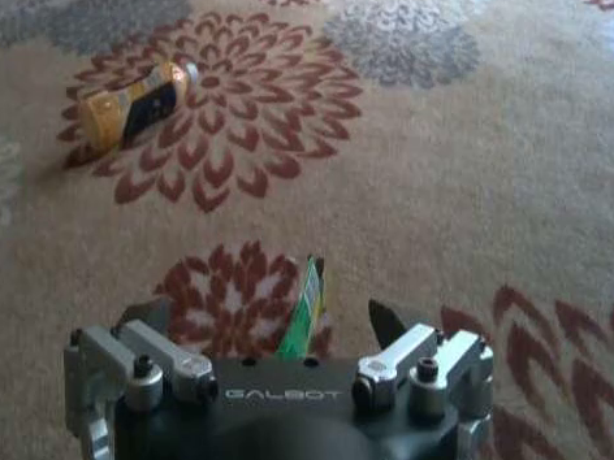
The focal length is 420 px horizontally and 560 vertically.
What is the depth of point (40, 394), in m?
0.421
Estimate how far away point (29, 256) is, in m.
0.543
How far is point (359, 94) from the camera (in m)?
0.768
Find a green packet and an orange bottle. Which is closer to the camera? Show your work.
Green packet: pixel (305, 315), depth ≈ 39.2 cm
Orange bottle: pixel (115, 116), depth ≈ 66.4 cm
Depths: 39.2 < 66.4
Answer: green packet
